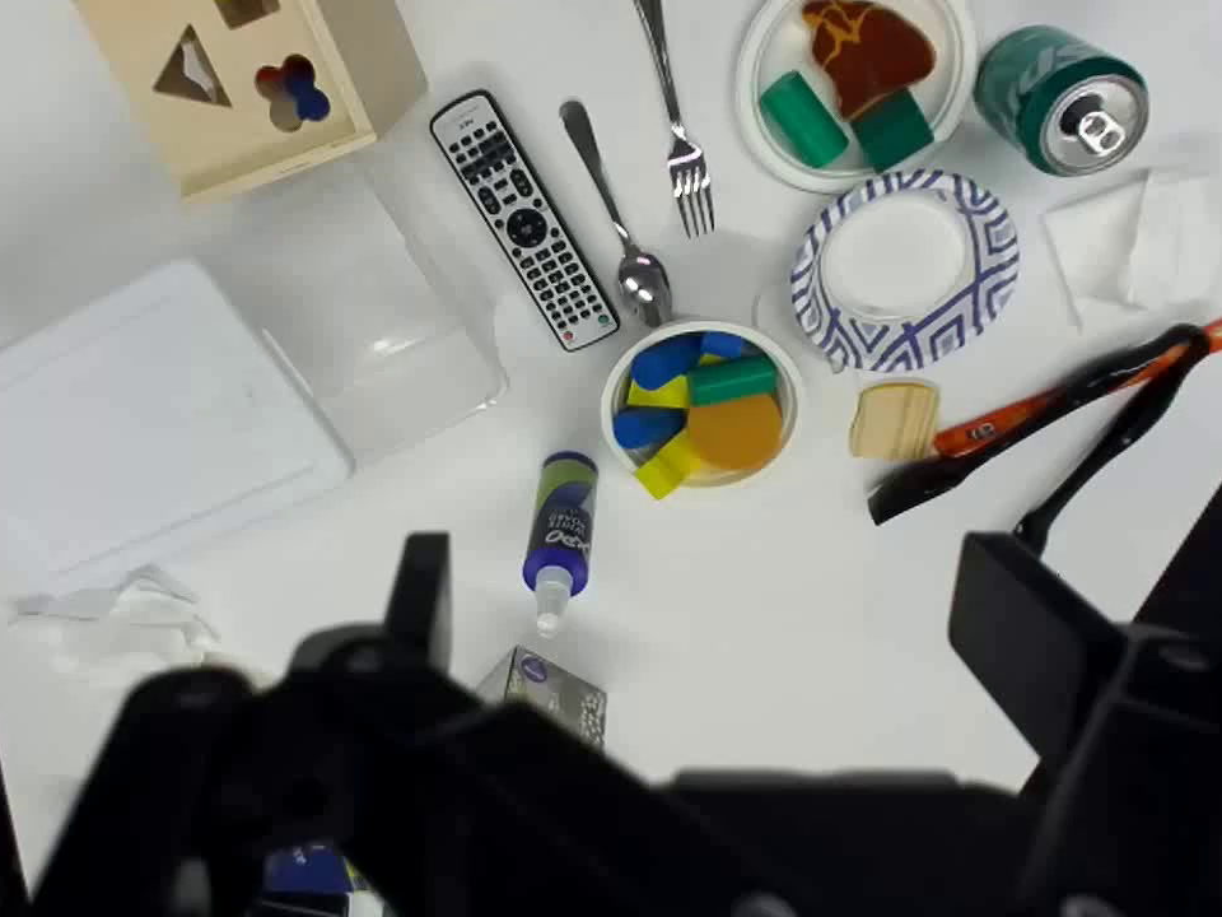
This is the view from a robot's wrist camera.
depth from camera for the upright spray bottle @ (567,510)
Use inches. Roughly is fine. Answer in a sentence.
The upright spray bottle @ (567,510) lies at roughly 29 inches from the camera.

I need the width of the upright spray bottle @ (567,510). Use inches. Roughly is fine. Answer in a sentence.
The width of the upright spray bottle @ (567,510) is 2 inches.

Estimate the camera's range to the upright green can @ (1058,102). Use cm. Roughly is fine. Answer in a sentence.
In this image, the depth of the upright green can @ (1058,102) is roughly 52 centimeters.

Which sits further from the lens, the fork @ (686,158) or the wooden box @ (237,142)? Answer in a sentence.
Comparing the fork @ (686,158) and the wooden box @ (237,142), the more distant object is the fork.

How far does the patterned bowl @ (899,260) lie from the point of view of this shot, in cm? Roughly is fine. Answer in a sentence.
The camera sees the patterned bowl @ (899,260) at a depth of 69 centimeters.

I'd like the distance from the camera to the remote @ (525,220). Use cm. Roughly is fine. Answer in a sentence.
Along the camera's viewing axis, the remote @ (525,220) is 68 centimeters out.

